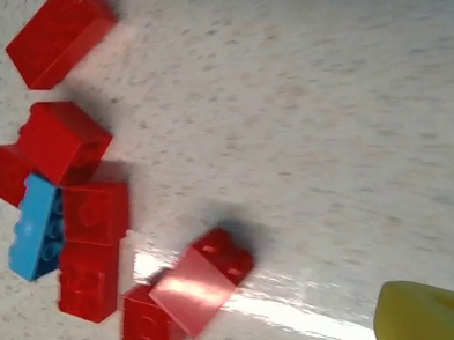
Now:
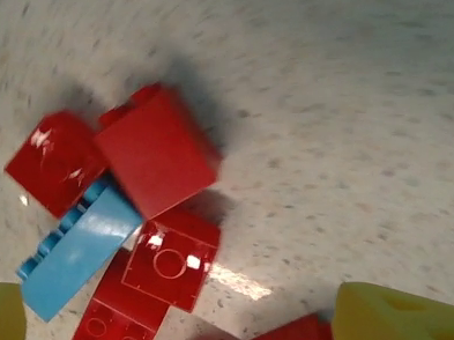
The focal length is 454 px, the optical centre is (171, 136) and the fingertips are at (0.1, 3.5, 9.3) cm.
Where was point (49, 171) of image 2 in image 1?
[9, 183]
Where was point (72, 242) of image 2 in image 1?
[24, 218]
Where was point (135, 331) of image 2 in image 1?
[90, 275]
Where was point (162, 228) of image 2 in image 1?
[74, 190]
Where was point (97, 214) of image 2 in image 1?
[31, 194]
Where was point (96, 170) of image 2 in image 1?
[29, 170]
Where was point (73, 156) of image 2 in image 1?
[16, 167]
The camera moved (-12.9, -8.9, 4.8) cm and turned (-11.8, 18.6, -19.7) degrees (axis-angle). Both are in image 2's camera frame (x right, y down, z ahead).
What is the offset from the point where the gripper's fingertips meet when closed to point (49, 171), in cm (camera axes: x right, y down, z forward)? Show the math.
Match in image 1: (9, 183)
Lens distortion: small
Without the rotation = (9, 183) rotated by (11.8, -18.6, 19.7) degrees = (-179, -9)
Parallax in x = -179 - 49 = -228 px
Pixels from centre = -179 - 171 = -350 px
Depth = (focal length × move right - pixels from centre × move ahead) / parallax = (454 × (-12.9) - (-350) × 4.8) / (-228) = (-5856.6 - (-1680)) / (-228) = -4176.6 / (-228) = 18.3 cm
Right of the camera = (x - centre x) × depth / focal length = (49 - 171) × 18.3 / 454 = -4.9 cm
Down from the camera = (y - centre y) × depth / focal length = (171 - 136) × 18.3 / 454 = 1.4 cm
From the fingertips = (right, down, depth) - fingertips = (-4.9, 1.4, 18.3) - (0.1, 3.5, 9.3) = (-5.0, -2.1, 9.0) cm
Between the fingers? no
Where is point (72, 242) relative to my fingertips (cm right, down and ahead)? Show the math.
Match in image 1: (24, 218)
Lens distortion: small
Without the rotation = (24, 218) rotated by (11.8, -18.6, 19.7) degrees = (-169, 38)
Parallax in x = -169 - 72 = -241 px
Pixels from centre = -169 - 171 = -340 px
Depth = (focal length × move right - pixels from centre × move ahead) / parallax = (454 × (-12.9) - (-340) × 4.8) / (-241) = (-5856.6 - (-1632)) / (-241) = -4224.6 / (-241) = 17.5 cm
Right of the camera = (x - centre x) × depth / focal length = (72 - 171) × 17.5 / 454 = -3.8 cm
Down from the camera = (y - centre y) × depth / focal length = (242 - 136) × 17.5 / 454 = 4.1 cm
From the fingertips = (right, down, depth) - fingertips = (-3.8, 4.1, 17.5) - (0.1, 3.5, 9.3) = (-3.9, 0.6, 8.2) cm
Between the fingers? no
